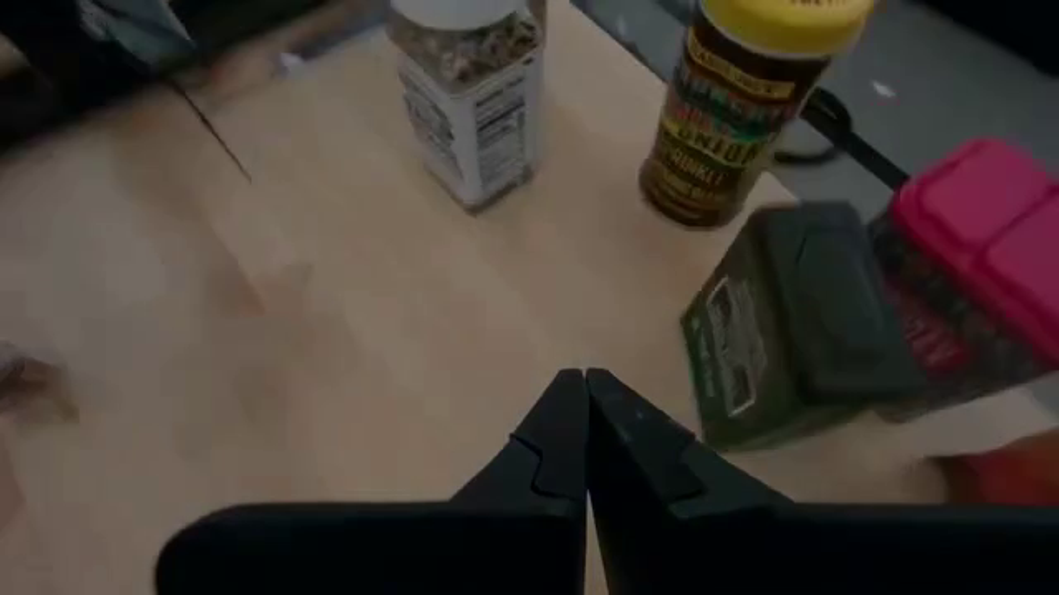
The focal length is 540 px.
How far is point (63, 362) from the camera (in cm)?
36.3
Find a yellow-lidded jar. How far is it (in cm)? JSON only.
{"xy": [753, 99], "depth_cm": 16.8}
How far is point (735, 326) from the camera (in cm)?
16.1
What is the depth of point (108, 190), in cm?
42.2
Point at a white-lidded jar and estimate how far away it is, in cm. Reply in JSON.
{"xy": [472, 91], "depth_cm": 17.4}
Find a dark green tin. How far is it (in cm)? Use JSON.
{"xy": [795, 323], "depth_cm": 13.1}
